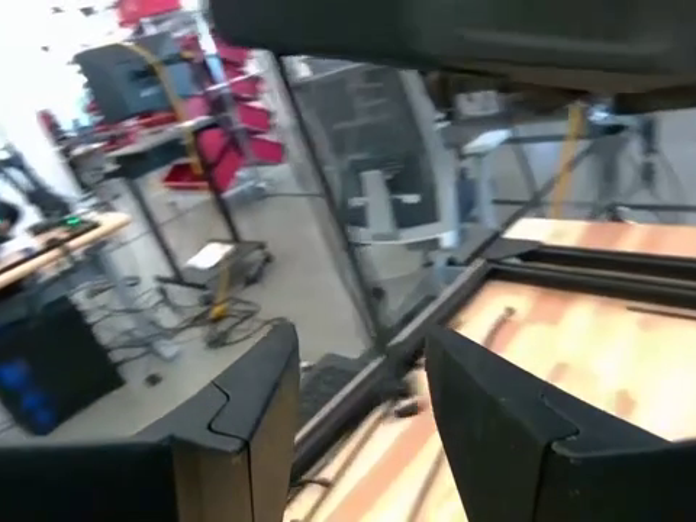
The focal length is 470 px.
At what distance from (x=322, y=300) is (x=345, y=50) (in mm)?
2373

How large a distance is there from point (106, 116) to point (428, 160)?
5.759ft

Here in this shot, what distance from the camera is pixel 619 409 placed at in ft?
1.356

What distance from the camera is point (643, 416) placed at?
0.401 meters

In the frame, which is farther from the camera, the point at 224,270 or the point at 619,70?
the point at 224,270

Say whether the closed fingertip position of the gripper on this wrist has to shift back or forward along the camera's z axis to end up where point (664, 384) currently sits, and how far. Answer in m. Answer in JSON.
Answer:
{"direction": "forward", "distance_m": 0.313}

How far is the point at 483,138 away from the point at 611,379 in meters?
1.284

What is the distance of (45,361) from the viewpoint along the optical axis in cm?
202.4

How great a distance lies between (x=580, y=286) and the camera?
1.866ft

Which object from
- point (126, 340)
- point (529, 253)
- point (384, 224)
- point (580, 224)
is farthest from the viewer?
point (126, 340)

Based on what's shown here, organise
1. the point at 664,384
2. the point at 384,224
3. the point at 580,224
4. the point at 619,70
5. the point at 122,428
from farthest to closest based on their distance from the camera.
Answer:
the point at 122,428 > the point at 384,224 > the point at 580,224 > the point at 664,384 > the point at 619,70

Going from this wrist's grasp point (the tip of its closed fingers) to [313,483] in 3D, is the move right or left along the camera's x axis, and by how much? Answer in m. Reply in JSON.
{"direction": "left", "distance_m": 0.037}

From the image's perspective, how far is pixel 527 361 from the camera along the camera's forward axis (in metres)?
0.495

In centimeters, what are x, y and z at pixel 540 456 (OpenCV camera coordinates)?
(2.5, 2.6, 6.3)

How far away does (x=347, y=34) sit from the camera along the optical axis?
0.076 metres

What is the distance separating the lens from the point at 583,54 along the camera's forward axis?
0.220ft

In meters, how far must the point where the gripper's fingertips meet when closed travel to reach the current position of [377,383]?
0.420

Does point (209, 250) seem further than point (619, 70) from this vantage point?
Yes

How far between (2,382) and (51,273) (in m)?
0.503

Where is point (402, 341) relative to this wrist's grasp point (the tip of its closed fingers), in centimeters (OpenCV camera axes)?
(5.8, 7.5, 45.0)

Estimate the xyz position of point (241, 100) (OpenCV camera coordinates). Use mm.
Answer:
(-826, -1238, 3605)

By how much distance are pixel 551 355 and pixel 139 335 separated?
2428mm

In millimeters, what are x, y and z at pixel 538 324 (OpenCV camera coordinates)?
(217, 72, 543)

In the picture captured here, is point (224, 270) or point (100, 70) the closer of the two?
point (100, 70)

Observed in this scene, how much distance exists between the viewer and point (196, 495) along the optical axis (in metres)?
0.040

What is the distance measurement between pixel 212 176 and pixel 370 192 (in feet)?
5.209

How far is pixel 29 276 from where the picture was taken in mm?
1974
